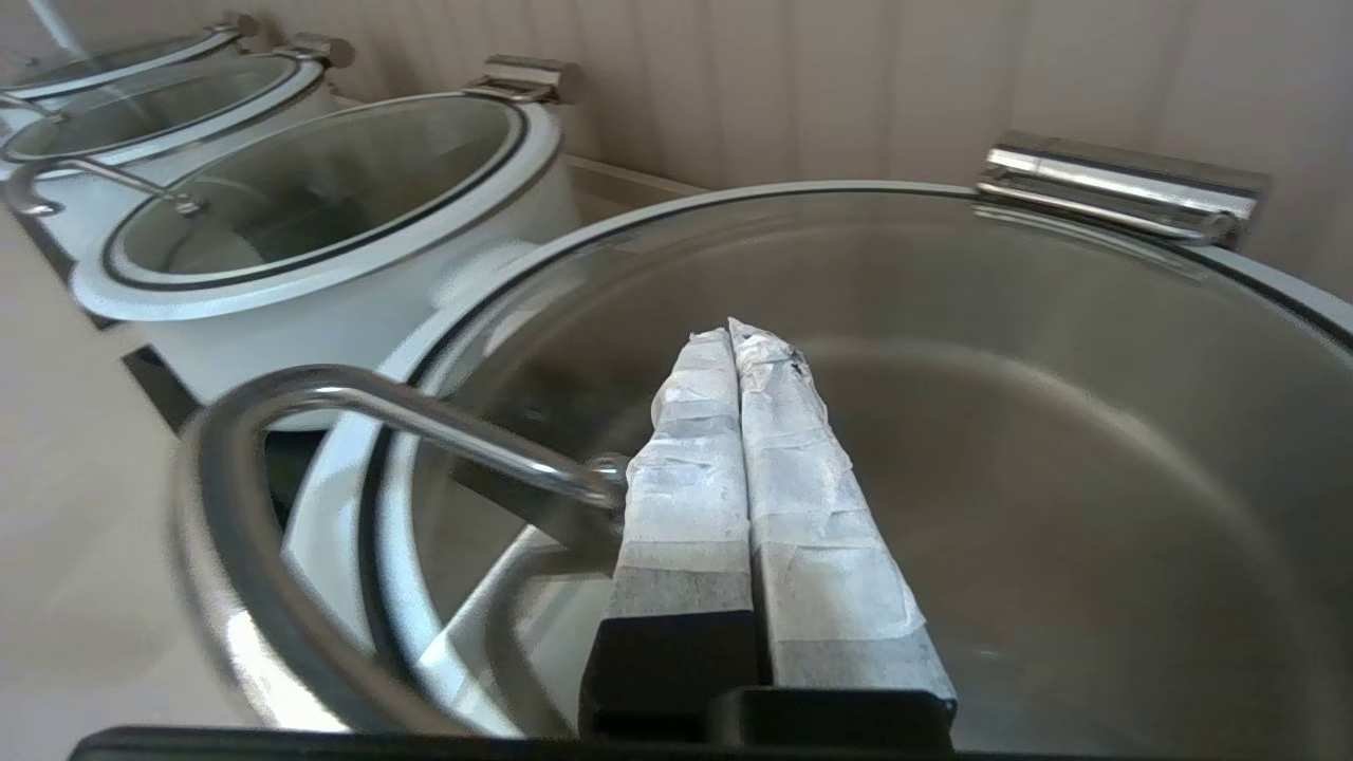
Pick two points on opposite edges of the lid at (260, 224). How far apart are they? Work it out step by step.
True size ≈ 30.7 cm
Edges: (76, 289), (553, 121)
Apparent size = √((553 - 76)² + (289 - 121)²) = 506 px
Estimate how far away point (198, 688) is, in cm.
30.8
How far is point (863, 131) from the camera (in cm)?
45.4
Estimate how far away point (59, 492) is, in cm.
44.2
